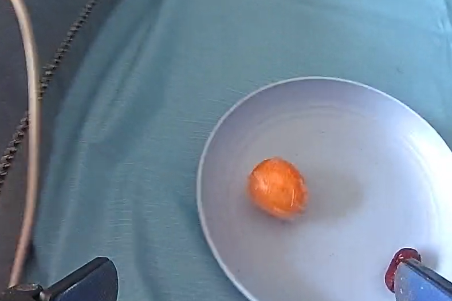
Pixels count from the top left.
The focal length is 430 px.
<question>Is less or more of the pale lilac plate located at x=332, y=121 found on the photo's left half than on its right half?</question>
<answer>Less.</answer>
<question>Pushing it toward the image centre, which direction does the pale lilac plate located at x=332, y=121 go: right or left?</question>
<answer>Left.</answer>
